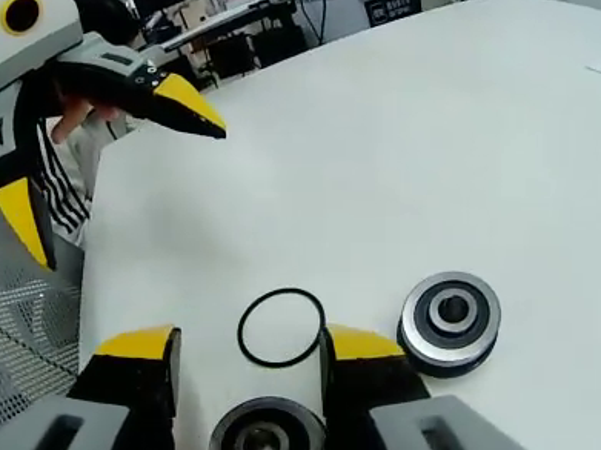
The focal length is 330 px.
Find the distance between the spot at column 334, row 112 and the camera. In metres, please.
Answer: 0.319 m
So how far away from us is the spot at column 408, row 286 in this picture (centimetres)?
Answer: 15.2 cm
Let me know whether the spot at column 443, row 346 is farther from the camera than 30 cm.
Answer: no
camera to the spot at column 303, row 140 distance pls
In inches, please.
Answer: 11.4 in
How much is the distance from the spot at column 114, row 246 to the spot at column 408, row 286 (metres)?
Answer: 0.219 m
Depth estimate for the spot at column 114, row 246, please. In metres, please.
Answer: 0.236 m
